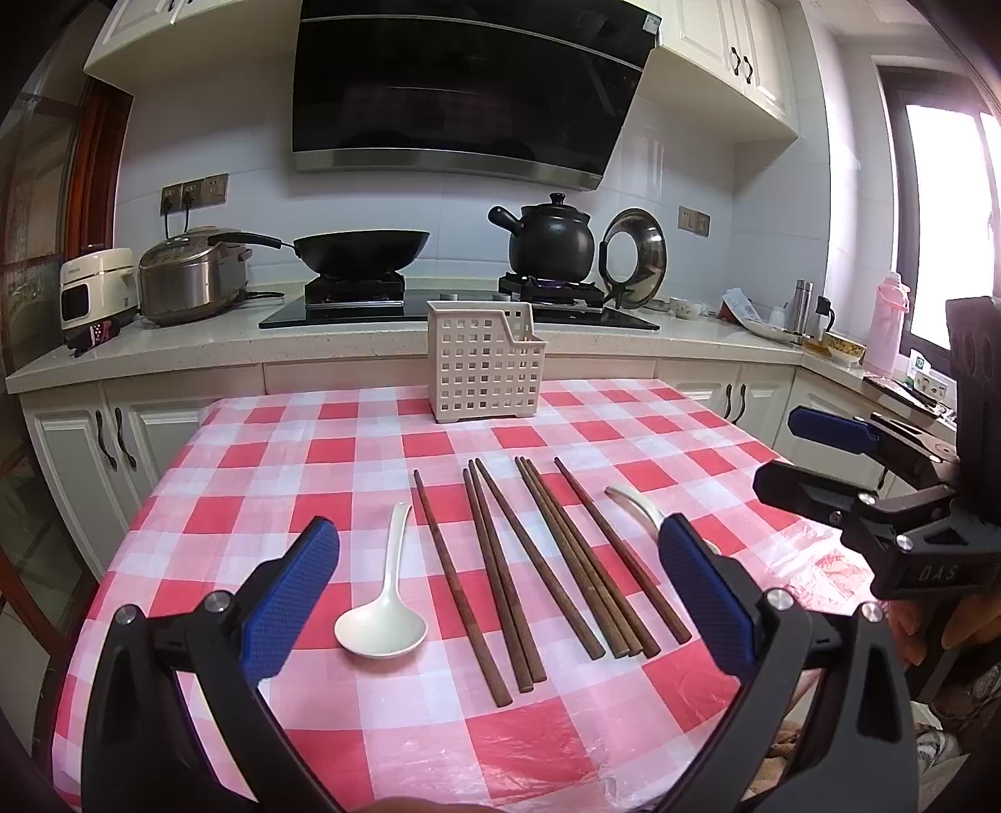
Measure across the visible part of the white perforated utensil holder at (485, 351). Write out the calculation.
Actual size ~ 14.7 cm
Opposite edges: (431, 361), (543, 361)
Size in pixels = 543 - 431 = 112 px
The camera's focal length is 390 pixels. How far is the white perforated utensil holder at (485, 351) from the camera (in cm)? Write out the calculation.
Depth = focal length * actual size / size in pixels = 390 * 14.7 / 112 = 51.2 cm
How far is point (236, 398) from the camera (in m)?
0.523
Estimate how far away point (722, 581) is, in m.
0.075
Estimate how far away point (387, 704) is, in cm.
16.3
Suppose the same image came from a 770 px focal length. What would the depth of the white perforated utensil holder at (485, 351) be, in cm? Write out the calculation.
Depth = focal length * actual size / size in pixels = 770 * 14.7 / 112 = 101.1 cm
